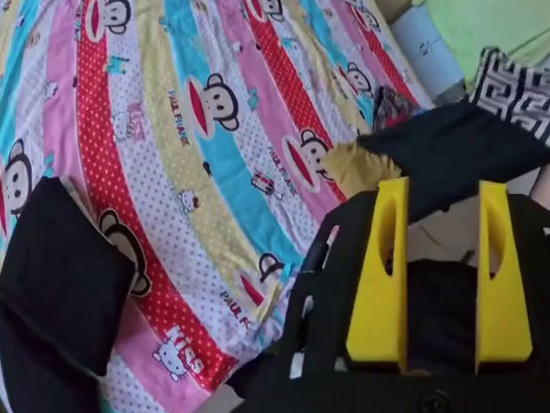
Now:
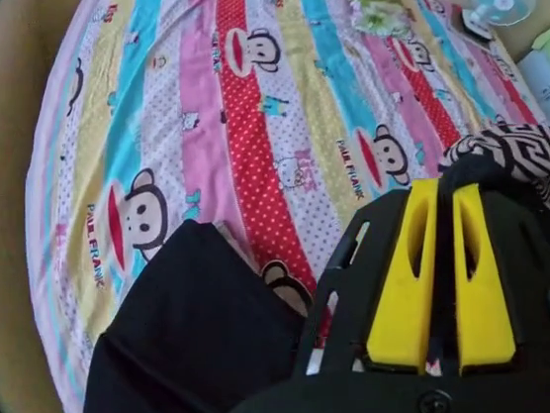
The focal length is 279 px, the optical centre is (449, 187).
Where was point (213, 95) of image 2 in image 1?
[70, 63]
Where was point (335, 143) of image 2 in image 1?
[166, 94]
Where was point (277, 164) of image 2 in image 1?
[113, 119]
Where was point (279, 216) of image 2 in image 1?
[111, 167]
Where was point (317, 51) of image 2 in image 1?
[164, 8]
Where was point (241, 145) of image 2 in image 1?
[86, 105]
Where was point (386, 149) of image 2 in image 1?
[216, 96]
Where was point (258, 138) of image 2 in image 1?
[100, 96]
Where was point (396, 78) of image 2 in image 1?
[239, 29]
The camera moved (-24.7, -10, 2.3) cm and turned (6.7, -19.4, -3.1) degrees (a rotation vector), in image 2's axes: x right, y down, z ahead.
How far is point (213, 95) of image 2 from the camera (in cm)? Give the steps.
In image 1: (70, 63)
Lens distortion: too large to triangulate
Depth by eye ≈ 57.1 cm
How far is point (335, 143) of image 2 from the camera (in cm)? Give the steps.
In image 1: (166, 94)
Lens distortion: too large to triangulate
Depth by eye ≈ 76.2 cm
